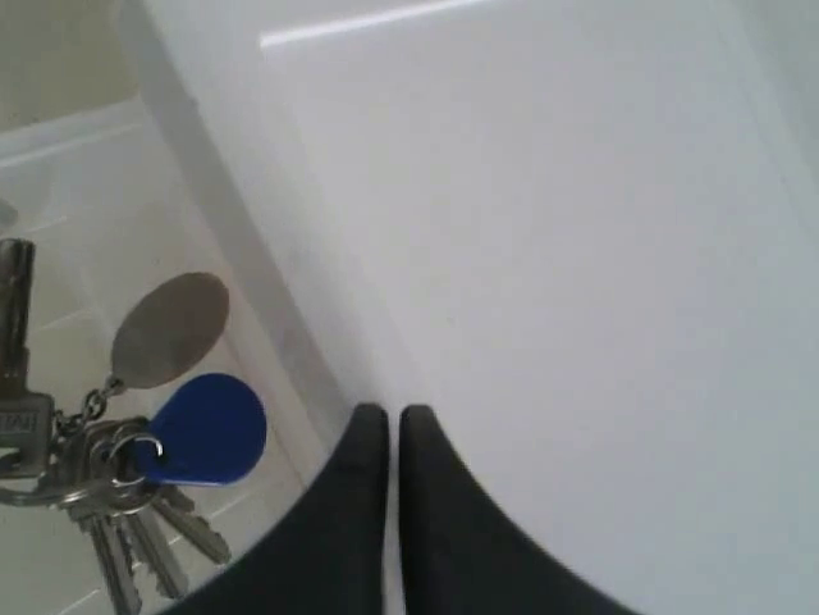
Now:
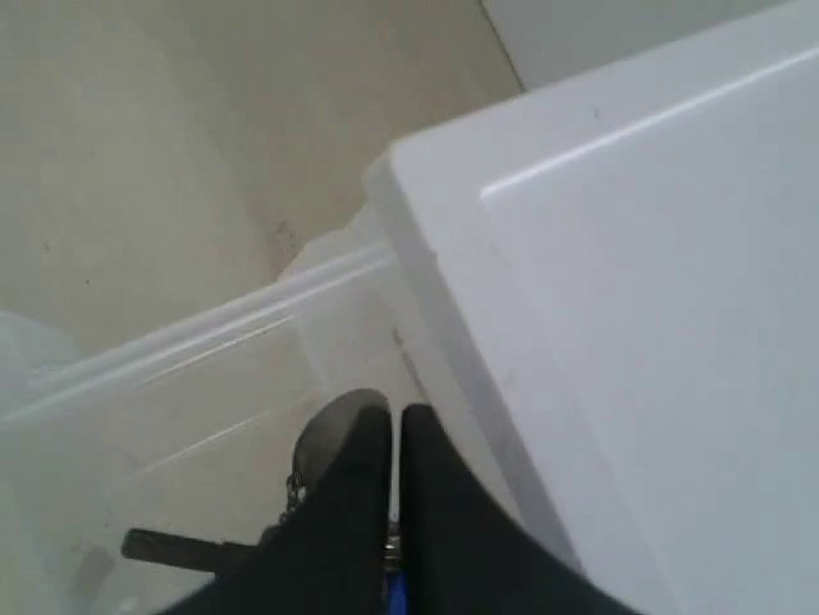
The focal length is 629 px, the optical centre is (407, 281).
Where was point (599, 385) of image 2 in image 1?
[403, 273]
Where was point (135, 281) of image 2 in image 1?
out of view
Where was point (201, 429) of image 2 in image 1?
out of view
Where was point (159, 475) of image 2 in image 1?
out of view
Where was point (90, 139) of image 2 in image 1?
out of view
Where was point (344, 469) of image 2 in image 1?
on the gripper
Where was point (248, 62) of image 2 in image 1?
out of view
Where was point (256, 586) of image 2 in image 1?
on the gripper
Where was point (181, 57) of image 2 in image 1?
out of view
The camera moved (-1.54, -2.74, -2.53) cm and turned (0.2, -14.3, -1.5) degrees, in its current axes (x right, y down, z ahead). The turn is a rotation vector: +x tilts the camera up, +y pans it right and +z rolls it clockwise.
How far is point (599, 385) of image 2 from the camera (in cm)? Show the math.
In image 1: (403, 273)
Lens distortion: small
With the camera's turn undone = (403, 273) rotated by (-0.2, 14.3, 1.5) degrees = (563, 277)
Disparity in y = 277 − 385 = -108 px
Pixels from centre = 277 − 281 = -4 px
Depth = (focal length × move down − pixels from centre × move ahead) ÷ disparity = (629 × (-2.74) − (-4) × (-2.53)) ÷ (-108) = (-1723.46 − 10.12) ÷ (-108) = -1733.58 ÷ (-108) = 16.1 cm
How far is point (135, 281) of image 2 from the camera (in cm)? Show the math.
In image 1: out of view, so can't triangulate
Depth ≈ 35.2 cm
